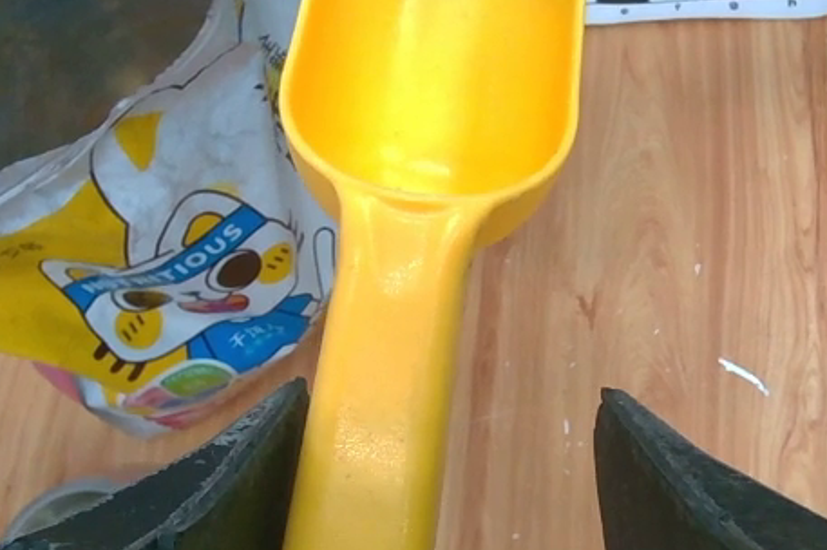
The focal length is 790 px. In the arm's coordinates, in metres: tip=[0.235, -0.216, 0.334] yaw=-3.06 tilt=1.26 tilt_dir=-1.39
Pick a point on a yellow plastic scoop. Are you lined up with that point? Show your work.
Yellow plastic scoop: pixel (435, 53)
Where the gripper would land if lowered vertically: (455, 401)
Offset right in the picture ≈ -0.006 m
Offset up in the picture ≈ 0.085 m
Picture right, in the arm's axes = (cos(yaw), sin(yaw)) = (cos(-3.06), sin(-3.06)) = (-0.997, -0.082)
Picture up, in the arm's axes = (-sin(yaw), cos(yaw)) = (0.082, -0.997)
Move = offset right · picture right + offset up · picture up = -0.006 · (-0.997, -0.082) + 0.085 · (0.082, -0.997) = (0.013, -0.084) m
New position = tip + move = (0.235, -0.216) + (0.013, -0.084) = (0.248, -0.300) m
Length of the move = √(0.013² + (-0.084)²) = 0.085 m
Lined up (within 0.02 m)? 0.085 ≥ 0.02, so no
